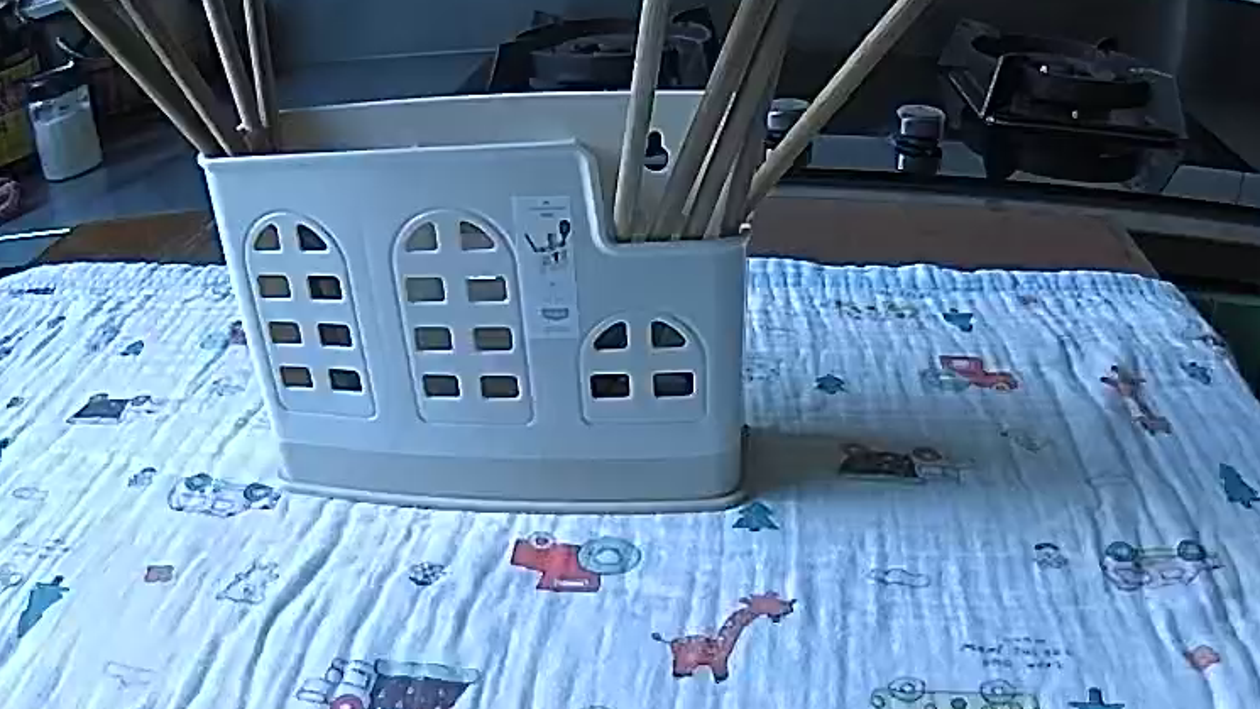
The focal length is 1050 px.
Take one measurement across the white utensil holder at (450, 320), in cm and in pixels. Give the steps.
Actual size ≈ 15.9 cm
Edge pixels: (471, 95), (479, 508)
Size in the image = √((479 − 471)² + (508 − 95)²) = 413 px
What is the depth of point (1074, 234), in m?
0.631
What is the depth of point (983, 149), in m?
0.817
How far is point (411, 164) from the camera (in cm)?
31.9
